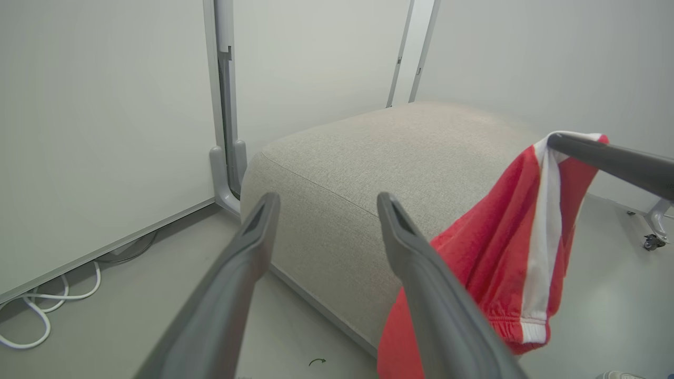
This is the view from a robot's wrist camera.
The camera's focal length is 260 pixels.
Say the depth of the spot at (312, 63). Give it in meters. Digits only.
0.91
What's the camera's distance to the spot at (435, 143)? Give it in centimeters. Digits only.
57
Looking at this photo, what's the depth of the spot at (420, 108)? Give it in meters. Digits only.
0.88
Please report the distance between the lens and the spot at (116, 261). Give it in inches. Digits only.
25
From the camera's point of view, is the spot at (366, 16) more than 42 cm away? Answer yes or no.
yes
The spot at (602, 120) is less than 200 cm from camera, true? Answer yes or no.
yes
